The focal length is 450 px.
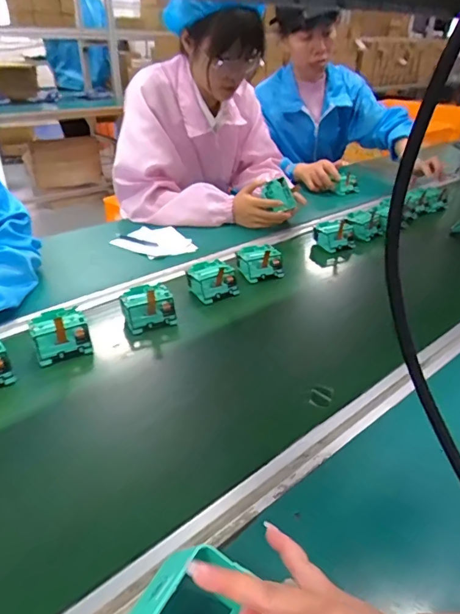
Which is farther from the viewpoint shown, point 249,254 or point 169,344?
point 249,254

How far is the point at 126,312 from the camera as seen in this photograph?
2.226ft

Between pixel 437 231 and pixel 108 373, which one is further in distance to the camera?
pixel 437 231

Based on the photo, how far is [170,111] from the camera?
1043 millimetres

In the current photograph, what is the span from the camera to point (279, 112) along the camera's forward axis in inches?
55.86

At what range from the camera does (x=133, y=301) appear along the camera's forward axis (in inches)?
26.91

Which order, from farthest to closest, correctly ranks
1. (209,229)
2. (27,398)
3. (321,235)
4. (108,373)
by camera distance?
(209,229) → (321,235) → (108,373) → (27,398)

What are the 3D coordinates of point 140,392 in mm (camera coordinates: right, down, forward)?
(-131, 125, 653)

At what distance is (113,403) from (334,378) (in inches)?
15.80

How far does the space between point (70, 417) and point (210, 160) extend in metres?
0.76

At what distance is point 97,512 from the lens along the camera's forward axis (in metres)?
0.63

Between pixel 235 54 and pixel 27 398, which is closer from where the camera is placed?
pixel 27 398

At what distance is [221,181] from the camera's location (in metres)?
1.19

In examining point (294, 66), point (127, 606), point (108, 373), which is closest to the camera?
point (127, 606)

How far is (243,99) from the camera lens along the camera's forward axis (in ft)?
3.67

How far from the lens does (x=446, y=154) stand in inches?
66.72

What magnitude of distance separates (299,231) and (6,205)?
23.15 inches

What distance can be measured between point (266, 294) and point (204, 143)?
1.688 feet

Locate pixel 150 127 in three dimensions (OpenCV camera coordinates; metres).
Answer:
(-0.179, -0.405, 1.015)

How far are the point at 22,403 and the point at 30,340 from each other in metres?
0.08

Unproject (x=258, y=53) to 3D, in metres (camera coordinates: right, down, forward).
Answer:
(0.060, -0.540, 0.954)

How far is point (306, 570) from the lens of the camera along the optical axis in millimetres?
265

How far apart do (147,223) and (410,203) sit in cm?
61.4
